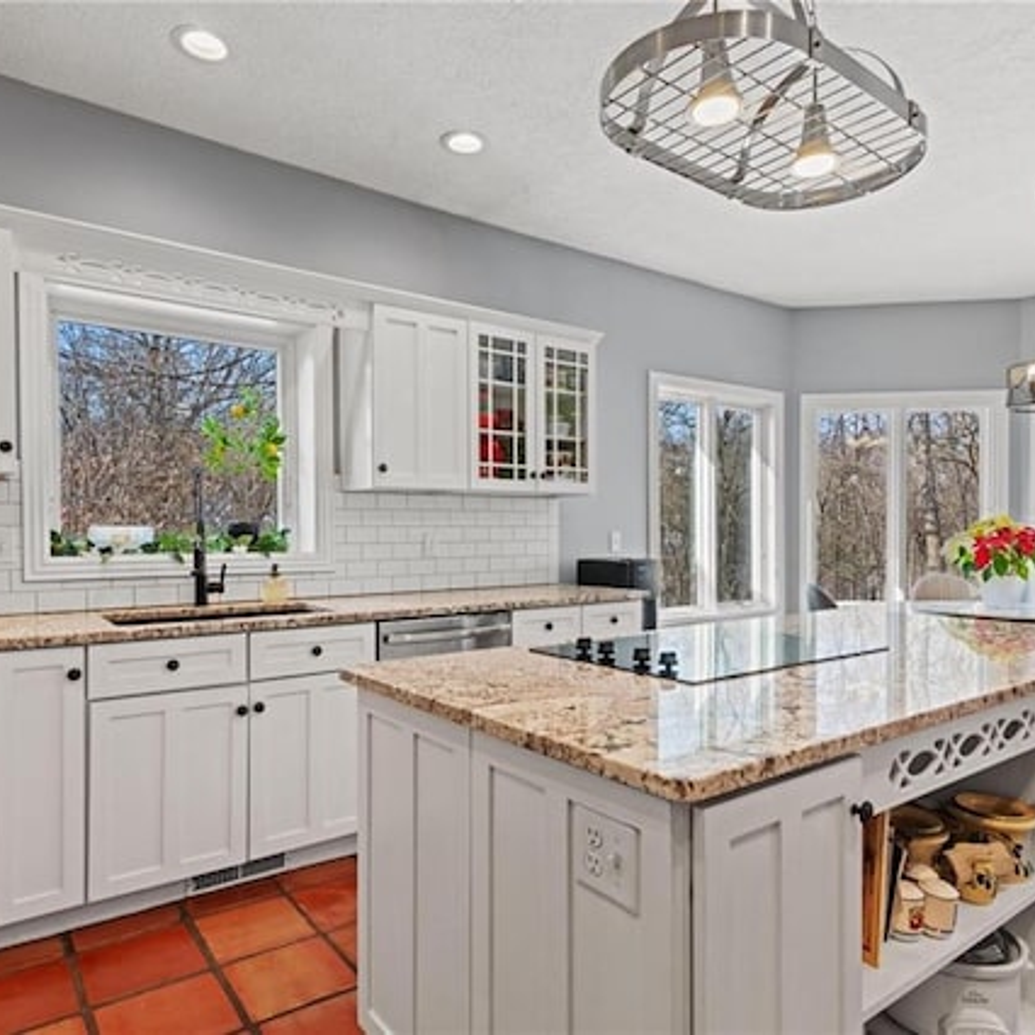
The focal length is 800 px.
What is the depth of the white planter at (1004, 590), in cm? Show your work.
Edges: (979, 592), (1028, 592)
True size ≈ 24.3 cm
Size in the image = 1028 - 979 = 49 px
Distance from the camera = focal length × true size / size in the image = 800 × 24.3 / 49 = 396.7 cm
